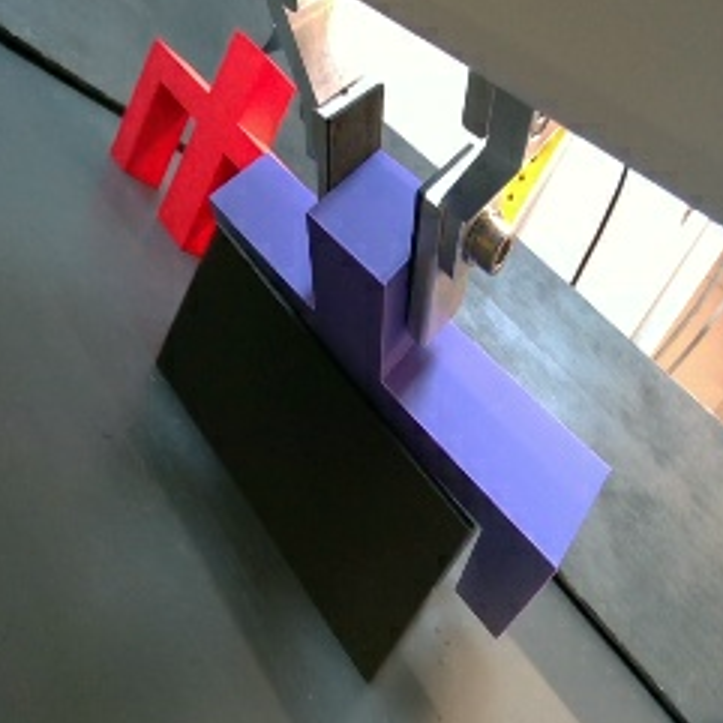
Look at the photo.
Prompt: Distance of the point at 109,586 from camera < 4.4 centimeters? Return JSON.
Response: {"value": false}

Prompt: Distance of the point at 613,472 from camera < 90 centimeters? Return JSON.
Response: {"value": true}

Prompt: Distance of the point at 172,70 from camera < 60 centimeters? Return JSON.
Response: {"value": true}

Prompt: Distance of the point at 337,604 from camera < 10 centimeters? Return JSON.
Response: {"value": false}

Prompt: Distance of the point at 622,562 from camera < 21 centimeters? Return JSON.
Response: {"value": false}

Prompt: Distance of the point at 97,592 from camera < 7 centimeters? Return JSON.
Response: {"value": false}

